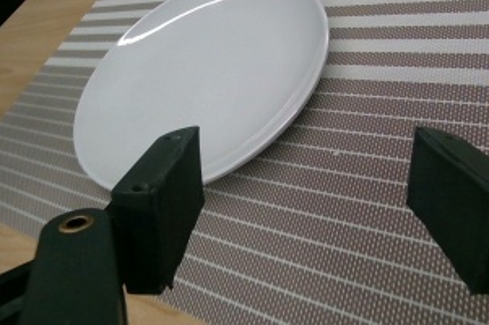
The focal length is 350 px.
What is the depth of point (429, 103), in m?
0.190
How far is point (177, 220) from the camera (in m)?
0.080
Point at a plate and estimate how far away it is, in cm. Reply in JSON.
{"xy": [213, 65], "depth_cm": 26.9}
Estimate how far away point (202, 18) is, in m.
0.301
